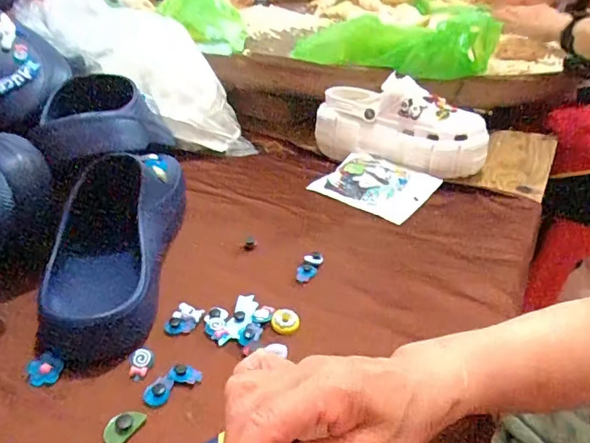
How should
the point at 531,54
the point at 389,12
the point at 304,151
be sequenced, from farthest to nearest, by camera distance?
1. the point at 389,12
2. the point at 531,54
3. the point at 304,151

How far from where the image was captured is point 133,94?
1.862 feet

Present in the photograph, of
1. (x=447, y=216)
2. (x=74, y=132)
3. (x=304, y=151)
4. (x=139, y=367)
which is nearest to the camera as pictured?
(x=139, y=367)

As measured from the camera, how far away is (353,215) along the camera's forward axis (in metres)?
0.605

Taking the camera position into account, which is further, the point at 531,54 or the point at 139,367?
the point at 531,54

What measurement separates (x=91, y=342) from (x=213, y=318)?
0.332ft

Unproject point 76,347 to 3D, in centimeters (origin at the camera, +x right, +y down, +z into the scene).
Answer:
(-17.7, 10.2, 39.9)

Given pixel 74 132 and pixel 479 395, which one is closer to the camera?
pixel 479 395

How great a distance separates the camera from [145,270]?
0.447 metres

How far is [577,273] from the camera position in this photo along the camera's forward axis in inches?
37.96

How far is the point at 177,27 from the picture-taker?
727 mm

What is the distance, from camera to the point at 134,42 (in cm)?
68.7

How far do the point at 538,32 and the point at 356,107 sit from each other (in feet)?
1.621

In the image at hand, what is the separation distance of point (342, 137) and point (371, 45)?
0.503 feet

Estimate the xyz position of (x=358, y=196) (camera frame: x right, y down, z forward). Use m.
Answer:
(0.081, -0.032, 0.632)

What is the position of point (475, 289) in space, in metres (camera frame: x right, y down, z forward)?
(0.175, 0.066, 0.475)

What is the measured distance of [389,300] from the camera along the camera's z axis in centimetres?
46.0

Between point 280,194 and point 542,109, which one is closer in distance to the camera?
point 280,194

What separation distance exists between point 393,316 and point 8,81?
505 millimetres

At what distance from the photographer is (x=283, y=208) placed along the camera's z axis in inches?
24.25

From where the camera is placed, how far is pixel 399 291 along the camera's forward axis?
47.4 cm

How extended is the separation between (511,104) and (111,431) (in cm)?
78.8

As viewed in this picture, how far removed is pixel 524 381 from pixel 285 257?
27.6 centimetres
